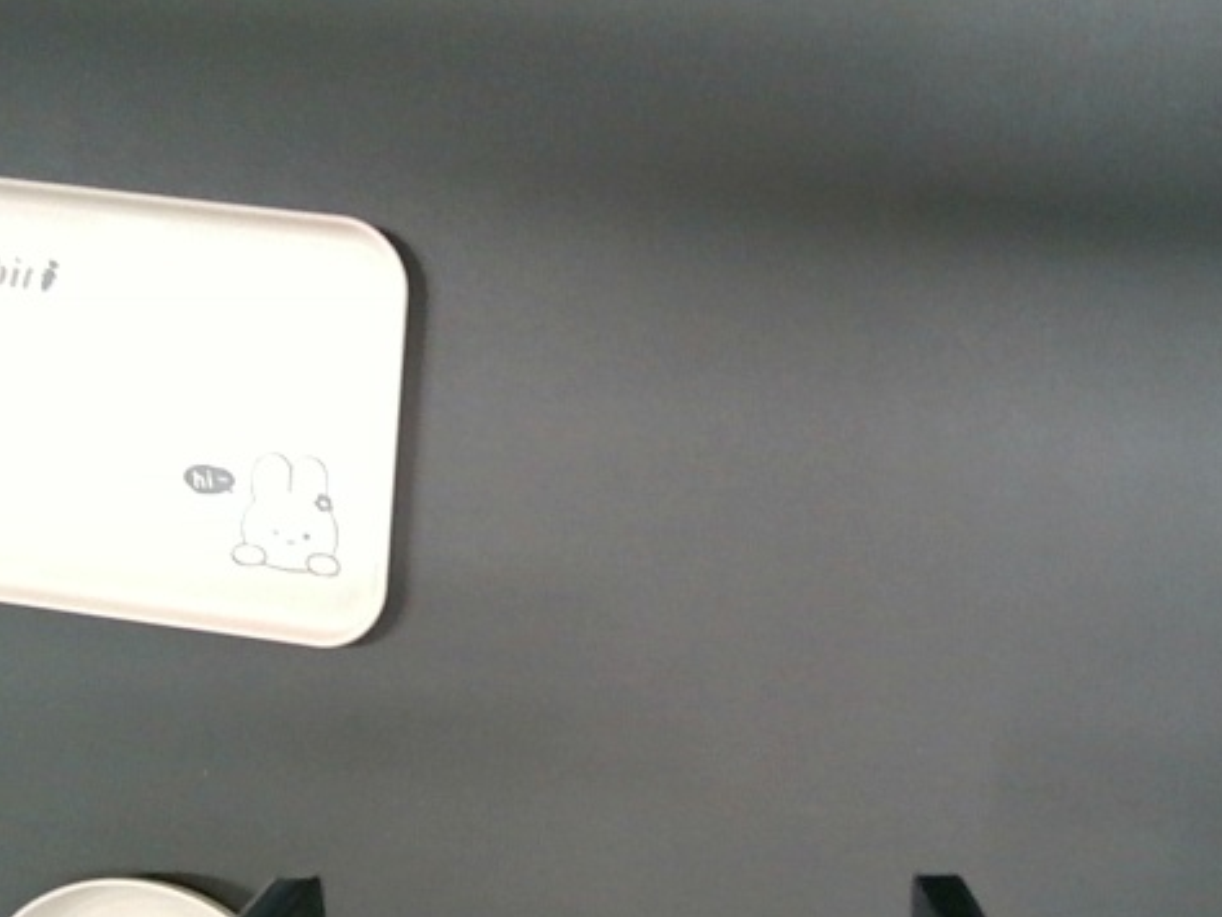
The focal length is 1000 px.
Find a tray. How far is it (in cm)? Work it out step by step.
Pixel: (117, 401)
Opposite edges: (84, 611), (132, 195)
Size in the image = sqrt((132 - 84)**2 + (611 - 195)**2) = 419 px
Actual size ~ 22.4 cm
Distance from the camera = focal length * actual size / size in the image = 1000 * 22.4 / 419 = 53.5 cm
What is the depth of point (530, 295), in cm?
50.6
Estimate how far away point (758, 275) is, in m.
0.50
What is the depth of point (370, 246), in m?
0.50
